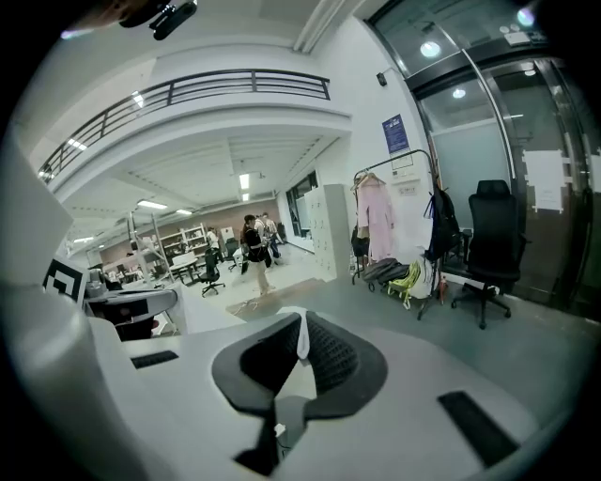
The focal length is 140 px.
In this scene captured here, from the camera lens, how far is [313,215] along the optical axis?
10.218 ft

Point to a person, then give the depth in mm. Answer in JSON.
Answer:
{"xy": [254, 253], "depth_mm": 2672}

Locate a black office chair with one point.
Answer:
[493, 238]

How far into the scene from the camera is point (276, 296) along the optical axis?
2415 mm

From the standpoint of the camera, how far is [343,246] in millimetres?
2783

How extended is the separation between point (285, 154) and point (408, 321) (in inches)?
153.33

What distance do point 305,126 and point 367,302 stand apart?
2.534 m

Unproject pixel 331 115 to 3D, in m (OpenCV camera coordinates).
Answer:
(0.428, -2.051, 1.814)

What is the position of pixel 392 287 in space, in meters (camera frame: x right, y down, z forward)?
(1.006, 0.503, 1.428)

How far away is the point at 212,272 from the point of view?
3038mm

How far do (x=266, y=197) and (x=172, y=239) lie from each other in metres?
4.121

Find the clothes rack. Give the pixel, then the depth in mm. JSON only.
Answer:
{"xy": [399, 219], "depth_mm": 1760}

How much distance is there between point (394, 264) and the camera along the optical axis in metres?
1.477

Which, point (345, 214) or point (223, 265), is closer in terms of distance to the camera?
point (345, 214)

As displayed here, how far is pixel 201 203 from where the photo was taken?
14.747 feet

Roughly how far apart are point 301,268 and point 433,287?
2.887m

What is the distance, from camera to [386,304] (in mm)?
1439

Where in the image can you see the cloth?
[300, 347]

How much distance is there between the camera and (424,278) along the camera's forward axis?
1.079 meters

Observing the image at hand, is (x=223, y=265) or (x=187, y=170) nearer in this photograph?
(x=187, y=170)

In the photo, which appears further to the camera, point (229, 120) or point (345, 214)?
point (345, 214)
